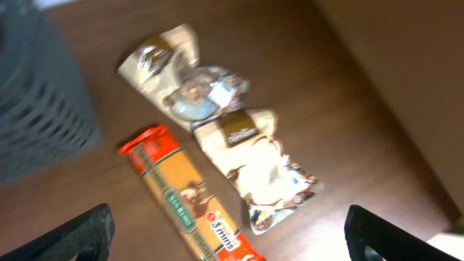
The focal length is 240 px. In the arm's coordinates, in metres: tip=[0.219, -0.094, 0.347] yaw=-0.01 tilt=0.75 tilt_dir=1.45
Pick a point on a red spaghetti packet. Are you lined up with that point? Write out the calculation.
Red spaghetti packet: at (216, 241)
Going straight down, the gripper lands at: (209, 209)
Offset right in the picture ~ 0.014 m
Offset up in the picture ~ -0.051 m
Picture right, in the arm's axes = (cos(yaw), sin(yaw)) = (cos(-0.01), sin(-0.01)) = (1.000, -0.010)
Picture up, in the arm's axes = (-sin(yaw), cos(yaw)) = (0.010, 1.000)
Move = offset right * picture right + offset up * picture up = 0.014 * (1.000, -0.010) + (-0.051) * (0.010, 1.000) = (0.013, -0.051) m
Target = tip + move = (0.219, -0.094) + (0.013, -0.051) = (0.232, -0.145) m
Distance to move = sqrt(0.013**2 + (-0.051)**2) = 0.053 m
Lined up (within 0.02 m)? 0.053 >= 0.02, so no
